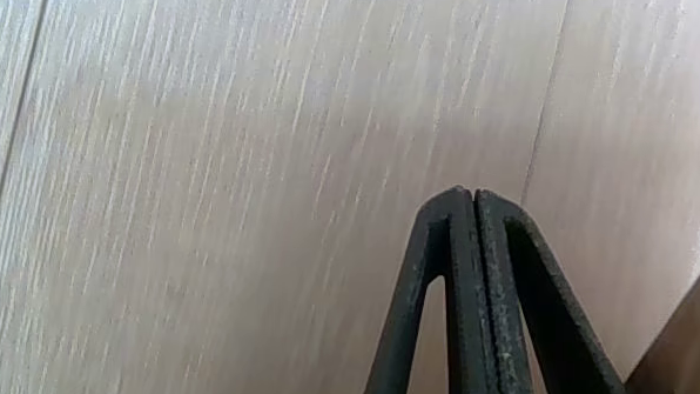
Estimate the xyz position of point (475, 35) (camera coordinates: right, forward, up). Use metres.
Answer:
(0.051, 0.308, 0.065)

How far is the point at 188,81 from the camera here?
9.86 inches

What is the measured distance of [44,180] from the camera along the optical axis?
0.766 feet

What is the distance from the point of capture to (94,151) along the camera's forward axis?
0.239m

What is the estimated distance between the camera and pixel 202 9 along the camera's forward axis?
24.9 centimetres

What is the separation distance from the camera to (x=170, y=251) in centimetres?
26.1

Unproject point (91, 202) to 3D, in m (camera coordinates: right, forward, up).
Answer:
(-0.080, 0.242, -0.002)

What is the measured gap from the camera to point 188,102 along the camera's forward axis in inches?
9.91

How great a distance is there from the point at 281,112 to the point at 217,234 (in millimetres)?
48

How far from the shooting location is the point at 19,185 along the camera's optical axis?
0.231m

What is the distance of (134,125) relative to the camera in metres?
0.244

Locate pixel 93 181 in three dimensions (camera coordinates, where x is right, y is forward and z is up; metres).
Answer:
(-0.079, 0.241, 0.004)

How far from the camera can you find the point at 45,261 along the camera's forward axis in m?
0.239
